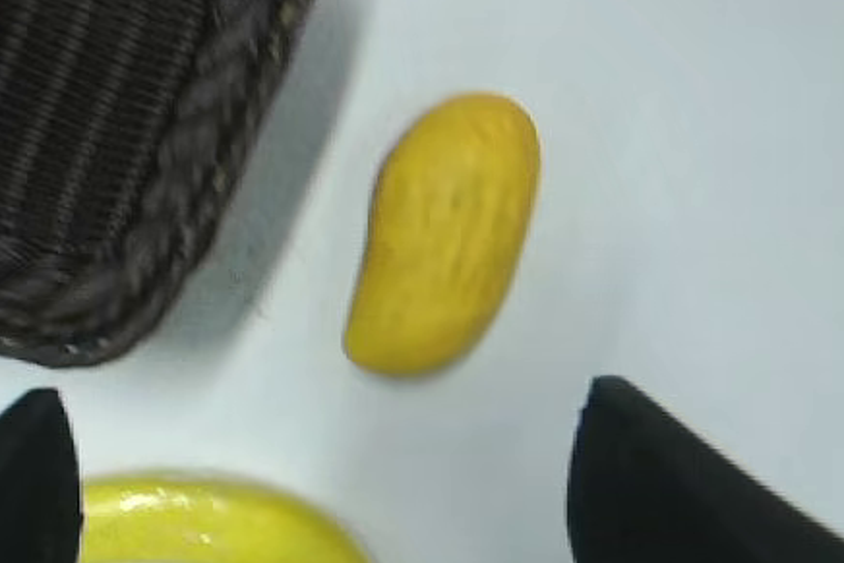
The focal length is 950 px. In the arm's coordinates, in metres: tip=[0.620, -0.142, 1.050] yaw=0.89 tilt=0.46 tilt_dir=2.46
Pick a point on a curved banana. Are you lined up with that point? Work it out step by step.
Curved banana: pixel (260, 550)
Where the gripper would land: (317, 348)
Error right in the picture ≈ -0.021 m
Error up in the picture ≈ -0.070 m
Picture right, in the arm's axes = (cos(yaw), sin(yaw)) = (cos(0.89), sin(0.89)) = (0.629, 0.777)
Picture up, in the arm's axes = (-sin(yaw), cos(yaw)) = (-0.777, 0.629)
Move = error right × picture right + error up × picture up = -0.021 × (0.629, 0.777) + (-0.070) × (-0.777, 0.629) = (0.041, -0.060) m
Target = tip + move = (0.620, -0.142) + (0.041, -0.060) = (0.661, -0.202) m
Length of the move = √(0.041² + (-0.060)²) = 0.073 m
Lined up (within 0.02 m)? 0.073 ≥ 0.02, so no
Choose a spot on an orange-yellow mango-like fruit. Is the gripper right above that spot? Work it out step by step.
Orange-yellow mango-like fruit: pixel (444, 233)
Where the gripper would land: (317, 348)
Error right in the picture ≈ 0.044 m
Error up in the picture ≈ 0.043 m
Picture right, in the arm's axes = (cos(yaw), sin(yaw)) = (cos(0.89), sin(0.89)) = (0.629, 0.777)
Picture up, in the arm's axes = (-sin(yaw), cos(yaw)) = (-0.777, 0.629)
Move = error right × picture right + error up × picture up = 0.044 × (0.629, 0.777) + 0.043 × (-0.777, 0.629) = (-0.006, 0.061) m
Target = tip + move = (0.620, -0.142) + (-0.006, 0.061) = (0.614, -0.081) m
Length of the move = √((-0.006)² + 0.061²) = 0.061 m
Lined up (within 0.02 m)? 0.061 ≥ 0.02, so no
